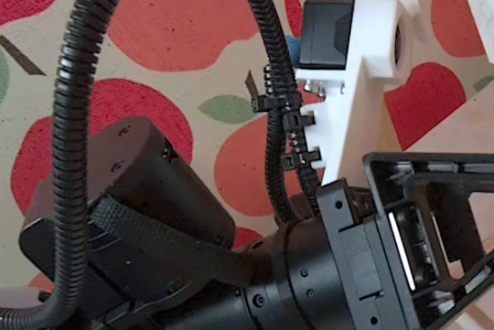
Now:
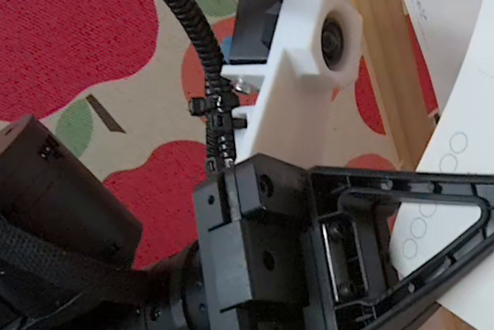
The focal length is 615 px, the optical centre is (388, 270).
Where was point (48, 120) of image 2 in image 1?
out of view
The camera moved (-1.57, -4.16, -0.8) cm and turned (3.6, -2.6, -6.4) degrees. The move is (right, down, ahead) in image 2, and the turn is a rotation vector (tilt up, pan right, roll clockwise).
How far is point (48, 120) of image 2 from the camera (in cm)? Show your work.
Same point in image 1: out of view, so can't triangulate
Depth by eye: about 59.4 cm
